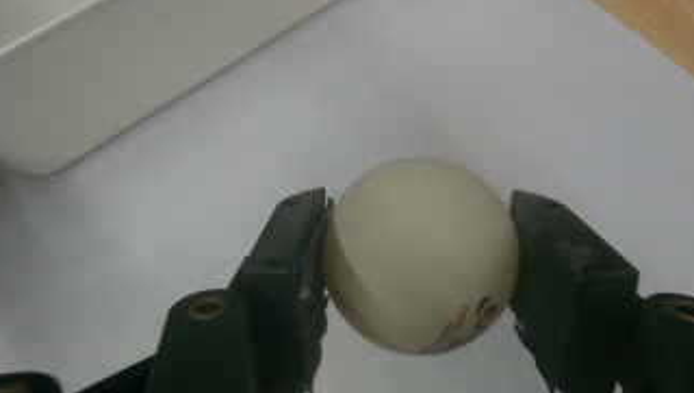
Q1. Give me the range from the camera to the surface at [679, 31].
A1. Approx. 33.8 cm.

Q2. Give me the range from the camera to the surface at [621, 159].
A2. Approx. 28.0 cm.

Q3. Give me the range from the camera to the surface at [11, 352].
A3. Approx. 25.6 cm.

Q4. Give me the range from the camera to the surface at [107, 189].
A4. Approx. 29.0 cm.

